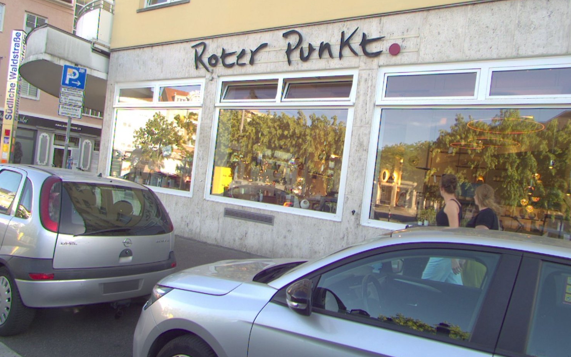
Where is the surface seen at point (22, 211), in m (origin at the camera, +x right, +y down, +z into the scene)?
(-2.37, 0.29, 3.47)

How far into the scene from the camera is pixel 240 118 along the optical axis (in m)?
14.8

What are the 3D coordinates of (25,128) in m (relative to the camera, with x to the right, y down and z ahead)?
(-16.08, -2.95, 23.96)

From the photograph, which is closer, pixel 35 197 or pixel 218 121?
pixel 35 197

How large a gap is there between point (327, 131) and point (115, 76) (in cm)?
653

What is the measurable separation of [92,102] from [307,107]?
10.8 m

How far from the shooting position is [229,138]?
873 centimetres

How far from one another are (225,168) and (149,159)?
264cm

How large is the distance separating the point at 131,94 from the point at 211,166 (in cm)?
405

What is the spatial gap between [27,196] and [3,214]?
343mm

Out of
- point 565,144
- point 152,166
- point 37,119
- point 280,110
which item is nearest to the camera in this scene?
point 280,110

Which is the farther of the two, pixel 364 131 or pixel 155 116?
pixel 155 116

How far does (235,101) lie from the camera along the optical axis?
26.5 ft

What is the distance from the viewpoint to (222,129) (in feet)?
28.0

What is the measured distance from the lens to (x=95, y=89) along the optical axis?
11.8m

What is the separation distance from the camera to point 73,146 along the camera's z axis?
85.1 feet

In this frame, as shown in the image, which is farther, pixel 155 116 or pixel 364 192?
pixel 155 116

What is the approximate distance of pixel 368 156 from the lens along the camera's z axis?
639 cm

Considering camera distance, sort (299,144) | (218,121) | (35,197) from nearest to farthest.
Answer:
(35,197)
(218,121)
(299,144)

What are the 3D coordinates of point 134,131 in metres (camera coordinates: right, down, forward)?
(-4.26, -1.28, 10.90)

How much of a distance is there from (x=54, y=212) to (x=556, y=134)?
42.9 ft

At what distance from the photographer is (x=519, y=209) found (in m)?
11.1

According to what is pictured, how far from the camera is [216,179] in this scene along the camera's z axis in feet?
27.9
